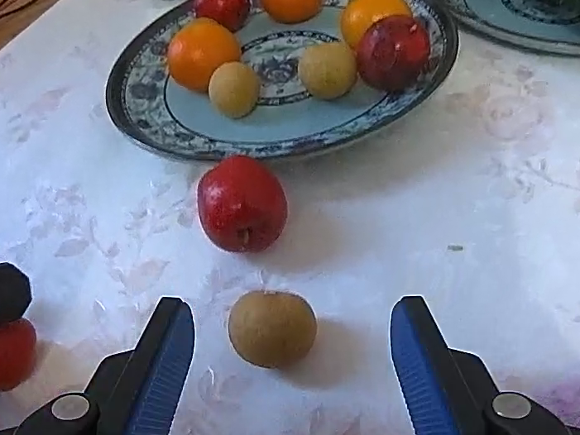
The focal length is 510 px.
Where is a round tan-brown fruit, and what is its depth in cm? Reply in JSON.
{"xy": [273, 329], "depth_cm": 13.6}
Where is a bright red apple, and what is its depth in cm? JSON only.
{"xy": [242, 203], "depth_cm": 16.3}
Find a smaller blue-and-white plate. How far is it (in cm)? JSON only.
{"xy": [492, 11], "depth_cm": 26.6}
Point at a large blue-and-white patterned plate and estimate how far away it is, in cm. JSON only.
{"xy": [146, 118], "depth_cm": 23.2}
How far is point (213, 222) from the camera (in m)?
0.167
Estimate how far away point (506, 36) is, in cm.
23.9
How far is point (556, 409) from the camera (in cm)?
12.0
